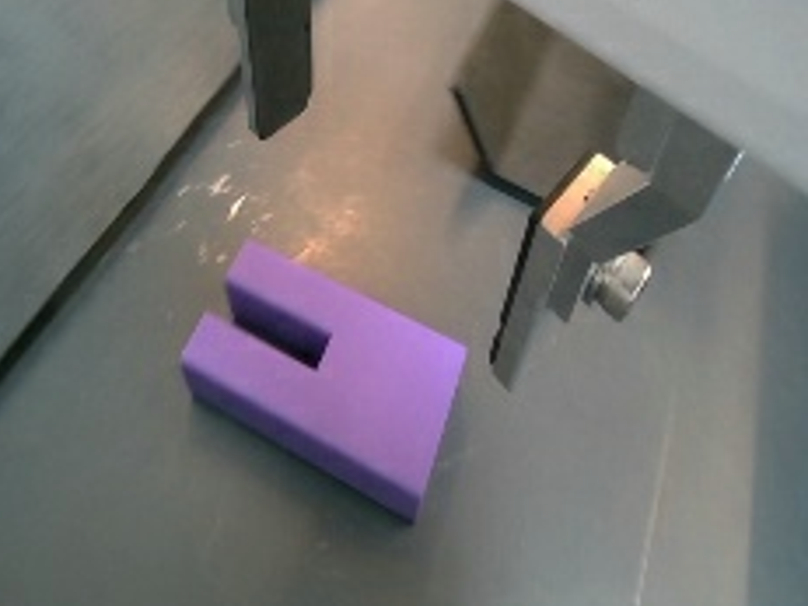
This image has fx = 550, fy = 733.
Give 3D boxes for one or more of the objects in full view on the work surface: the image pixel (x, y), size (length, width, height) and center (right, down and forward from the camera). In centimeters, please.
- purple plastic block: [355, 387]; [9.9, 5.4, 2.0]; [-3.2, 2.5, 21.7] cm

